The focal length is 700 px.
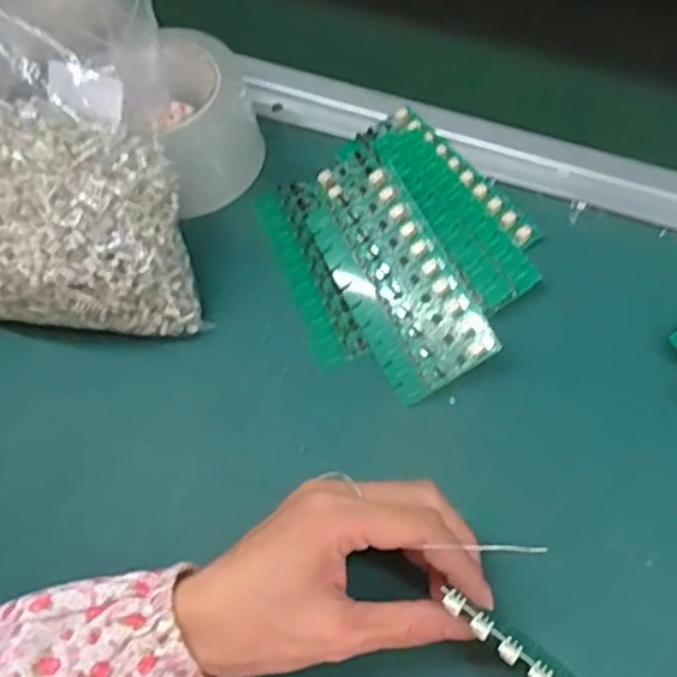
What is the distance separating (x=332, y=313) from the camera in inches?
16.46

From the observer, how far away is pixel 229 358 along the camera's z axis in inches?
16.79

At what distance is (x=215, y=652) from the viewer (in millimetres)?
282

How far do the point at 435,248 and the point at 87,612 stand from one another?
0.799ft

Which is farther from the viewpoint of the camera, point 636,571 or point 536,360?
point 536,360

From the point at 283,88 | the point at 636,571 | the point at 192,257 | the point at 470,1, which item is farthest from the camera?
the point at 470,1

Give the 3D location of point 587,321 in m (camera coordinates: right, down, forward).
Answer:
(0.141, -0.009, 0.375)

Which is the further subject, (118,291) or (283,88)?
(283,88)

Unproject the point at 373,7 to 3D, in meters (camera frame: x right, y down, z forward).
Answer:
(0.036, -0.296, 0.637)

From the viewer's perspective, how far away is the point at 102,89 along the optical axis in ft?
1.24

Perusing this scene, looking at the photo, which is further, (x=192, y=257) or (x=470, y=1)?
(x=470, y=1)

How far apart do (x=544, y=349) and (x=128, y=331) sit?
0.770 ft

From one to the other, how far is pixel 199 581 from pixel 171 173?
225mm

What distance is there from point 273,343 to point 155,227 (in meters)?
0.09

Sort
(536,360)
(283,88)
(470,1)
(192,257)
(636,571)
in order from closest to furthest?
(636,571)
(536,360)
(192,257)
(283,88)
(470,1)

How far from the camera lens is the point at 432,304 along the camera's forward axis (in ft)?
1.27

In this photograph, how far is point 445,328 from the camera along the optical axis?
38.1 centimetres

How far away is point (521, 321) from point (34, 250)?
25.4cm

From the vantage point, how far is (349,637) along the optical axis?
0.28 m

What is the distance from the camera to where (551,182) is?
44.5 centimetres

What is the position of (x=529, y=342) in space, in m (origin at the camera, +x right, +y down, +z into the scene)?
(0.107, 0.002, 0.375)

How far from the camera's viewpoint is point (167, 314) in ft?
1.37

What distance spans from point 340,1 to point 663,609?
550 millimetres
